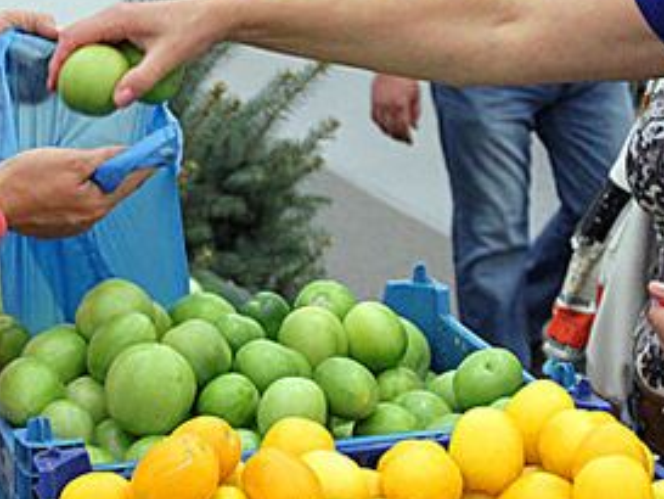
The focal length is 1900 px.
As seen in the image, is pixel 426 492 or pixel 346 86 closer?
pixel 426 492

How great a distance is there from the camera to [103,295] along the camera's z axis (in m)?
2.00

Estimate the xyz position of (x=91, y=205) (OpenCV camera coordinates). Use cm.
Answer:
(-24, -4, 188)

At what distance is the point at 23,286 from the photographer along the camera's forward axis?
2.14 meters

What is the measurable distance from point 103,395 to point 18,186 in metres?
0.23

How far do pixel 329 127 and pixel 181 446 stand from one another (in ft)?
7.94

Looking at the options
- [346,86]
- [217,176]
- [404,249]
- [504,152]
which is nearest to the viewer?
[217,176]

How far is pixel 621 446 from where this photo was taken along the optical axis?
1642 mm

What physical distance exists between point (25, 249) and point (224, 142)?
154cm

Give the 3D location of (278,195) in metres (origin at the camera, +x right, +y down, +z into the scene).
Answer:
(-0.10, -0.10, 3.68)

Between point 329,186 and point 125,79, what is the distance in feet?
21.0

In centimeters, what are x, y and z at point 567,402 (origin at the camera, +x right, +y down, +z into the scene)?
(22, 14, 175)

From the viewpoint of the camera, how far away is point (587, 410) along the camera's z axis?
176 centimetres

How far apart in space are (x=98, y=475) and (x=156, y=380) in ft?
0.62

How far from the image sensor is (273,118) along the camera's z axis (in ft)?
12.2

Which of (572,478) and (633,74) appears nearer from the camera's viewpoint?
(572,478)

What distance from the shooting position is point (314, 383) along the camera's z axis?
1908 mm

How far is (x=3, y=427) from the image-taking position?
1.86 meters

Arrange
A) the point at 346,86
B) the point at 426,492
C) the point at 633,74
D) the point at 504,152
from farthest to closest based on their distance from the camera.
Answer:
1. the point at 346,86
2. the point at 504,152
3. the point at 633,74
4. the point at 426,492

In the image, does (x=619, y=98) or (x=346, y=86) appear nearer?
(x=619, y=98)

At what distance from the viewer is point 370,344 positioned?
2.04 metres

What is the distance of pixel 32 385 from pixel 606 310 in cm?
103

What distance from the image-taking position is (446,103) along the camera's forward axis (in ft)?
16.3
